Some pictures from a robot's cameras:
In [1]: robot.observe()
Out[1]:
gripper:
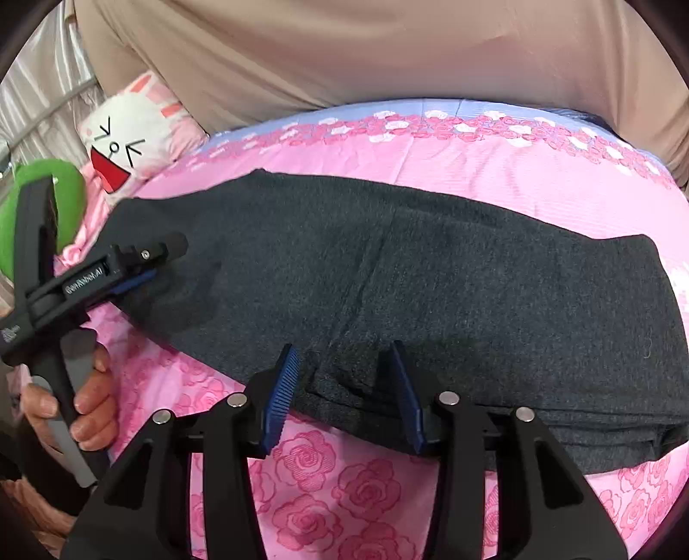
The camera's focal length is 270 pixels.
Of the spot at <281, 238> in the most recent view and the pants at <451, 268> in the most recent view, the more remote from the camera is the spot at <281, 238> in the most recent view.
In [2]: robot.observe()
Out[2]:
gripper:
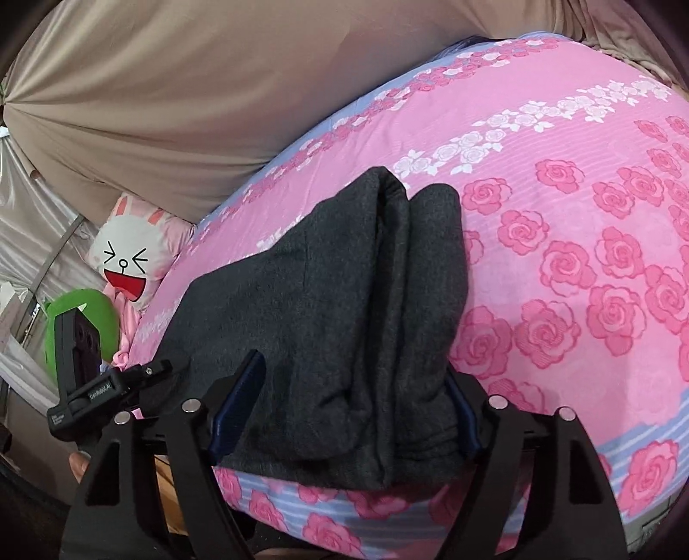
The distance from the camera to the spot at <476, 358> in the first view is 0.107 meters.
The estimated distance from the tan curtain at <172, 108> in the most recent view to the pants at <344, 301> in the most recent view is 0.632 meters.
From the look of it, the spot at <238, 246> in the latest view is 0.377 meters from the camera.
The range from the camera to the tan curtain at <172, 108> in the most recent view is 0.402 meters.
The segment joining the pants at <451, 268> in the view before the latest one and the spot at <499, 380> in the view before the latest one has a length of 0.067 meters.
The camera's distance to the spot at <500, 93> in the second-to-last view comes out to 0.337 meters.
